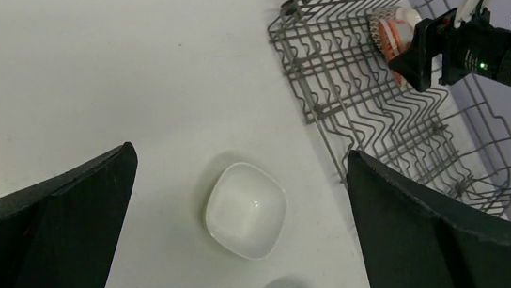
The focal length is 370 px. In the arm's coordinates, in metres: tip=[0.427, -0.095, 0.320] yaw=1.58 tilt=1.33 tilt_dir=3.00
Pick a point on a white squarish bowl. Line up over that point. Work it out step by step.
White squarish bowl: pixel (245, 210)
Where the gripper would land: (107, 224)
Offset right in the picture ≈ 0.165 m
Offset up in the picture ≈ 0.028 m
Picture right, in the arm's axes = (cos(yaw), sin(yaw)) = (cos(1.58), sin(1.58)) = (-0.009, 1.000)
Picture up, in the arm's axes = (-sin(yaw), cos(yaw)) = (-1.000, -0.009)
Move = offset right × picture right + offset up × picture up = 0.165 × (-0.009, 1.000) + 0.028 × (-1.000, -0.009) = (-0.029, 0.165) m
Goal = tip + move = (0.427, -0.095) + (-0.029, 0.165) = (0.398, 0.070) m
Length of the move = √((-0.029)² + 0.165²) = 0.168 m
Lined up already (within 0.02 m)? 0.168 ≥ 0.02, so no
